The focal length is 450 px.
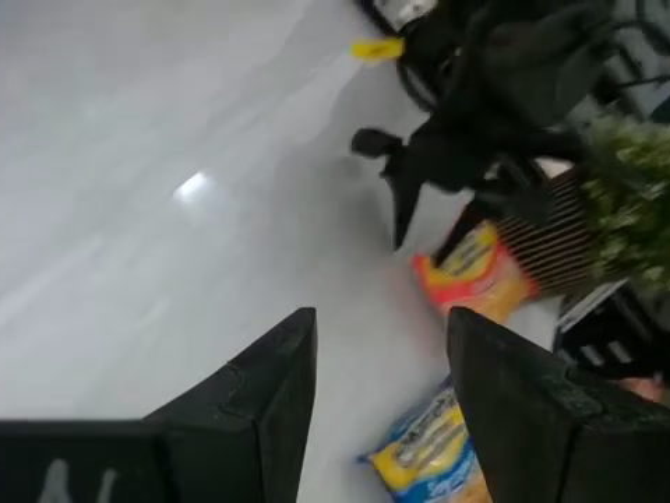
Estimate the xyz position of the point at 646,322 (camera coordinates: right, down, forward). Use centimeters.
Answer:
(47.4, 10.7, 67.0)

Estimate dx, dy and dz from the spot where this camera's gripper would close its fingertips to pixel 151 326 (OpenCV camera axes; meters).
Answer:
(-0.134, 0.029, 0.192)

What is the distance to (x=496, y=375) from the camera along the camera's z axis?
0.258 ft

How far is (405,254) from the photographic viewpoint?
0.450 meters

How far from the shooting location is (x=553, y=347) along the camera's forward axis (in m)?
0.538

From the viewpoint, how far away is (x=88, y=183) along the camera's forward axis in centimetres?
30.8

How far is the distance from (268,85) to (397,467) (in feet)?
1.124

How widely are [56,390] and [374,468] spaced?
23.2 cm

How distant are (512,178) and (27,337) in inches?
21.74

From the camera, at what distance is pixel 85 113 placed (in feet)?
1.055

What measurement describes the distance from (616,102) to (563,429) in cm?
96.5

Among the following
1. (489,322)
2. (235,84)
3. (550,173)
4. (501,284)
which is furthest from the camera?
(550,173)

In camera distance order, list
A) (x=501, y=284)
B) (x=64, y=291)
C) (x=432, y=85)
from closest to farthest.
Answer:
(x=64, y=291) < (x=501, y=284) < (x=432, y=85)

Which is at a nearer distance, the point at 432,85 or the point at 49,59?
the point at 49,59

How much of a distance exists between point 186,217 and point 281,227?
0.079 metres

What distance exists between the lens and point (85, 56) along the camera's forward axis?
1.097 feet

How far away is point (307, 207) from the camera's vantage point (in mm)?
403

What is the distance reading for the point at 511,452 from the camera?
7.4 cm

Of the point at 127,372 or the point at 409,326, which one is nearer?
the point at 127,372

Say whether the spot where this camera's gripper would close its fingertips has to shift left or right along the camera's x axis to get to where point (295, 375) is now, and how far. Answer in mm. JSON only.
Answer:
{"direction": "left", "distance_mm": 19}

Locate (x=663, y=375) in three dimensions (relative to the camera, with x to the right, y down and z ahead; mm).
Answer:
(508, 191, 678)

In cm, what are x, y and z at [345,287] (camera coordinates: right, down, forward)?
(1.0, 3.1, 39.8)

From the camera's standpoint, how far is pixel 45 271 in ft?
0.913

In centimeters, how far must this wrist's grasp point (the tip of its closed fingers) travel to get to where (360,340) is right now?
28.6

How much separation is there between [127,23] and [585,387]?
0.411 m

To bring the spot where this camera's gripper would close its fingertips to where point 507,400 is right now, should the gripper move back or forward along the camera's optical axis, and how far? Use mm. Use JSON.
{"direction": "back", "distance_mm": 34}
